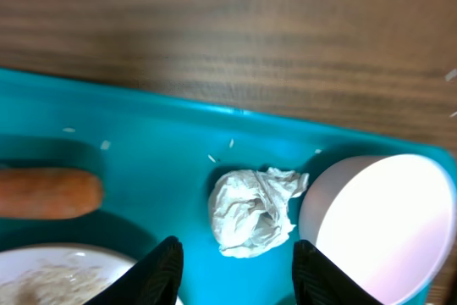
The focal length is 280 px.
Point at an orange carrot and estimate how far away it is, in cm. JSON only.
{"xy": [16, 193], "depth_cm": 13.9}
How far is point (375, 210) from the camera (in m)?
0.215
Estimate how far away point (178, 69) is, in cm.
17.6
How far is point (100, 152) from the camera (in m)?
0.171
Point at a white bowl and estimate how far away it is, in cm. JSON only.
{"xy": [379, 212], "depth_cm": 21.6}
